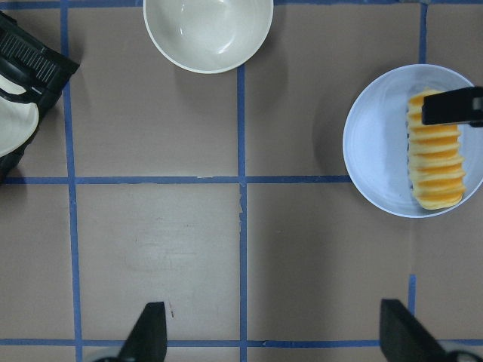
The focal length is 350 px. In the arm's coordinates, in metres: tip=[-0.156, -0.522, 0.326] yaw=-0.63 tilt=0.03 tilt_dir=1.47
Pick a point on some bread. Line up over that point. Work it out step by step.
Bread: pixel (435, 160)
Where the gripper would land: (256, 204)
Offset right in the picture ~ 0.222 m
Offset up in the picture ~ 0.062 m
Picture right, in the arm's axes = (cos(yaw), sin(yaw)) = (cos(-0.63), sin(-0.63)) = (0.808, -0.589)
Picture up, in the arm's axes = (-sin(yaw), cos(yaw)) = (0.589, 0.808)
Move = offset right * picture right + offset up * picture up = 0.222 * (0.808, -0.589) + 0.062 * (0.589, 0.808) = (0.216, -0.081) m
New position = tip + move = (-0.156, -0.522) + (0.216, -0.081) = (0.060, -0.603) m
Distance to move = sqrt(0.216**2 + (-0.081)**2) = 0.231 m
Already lined up (within 0.02 m)? 0.231 >= 0.02, so no
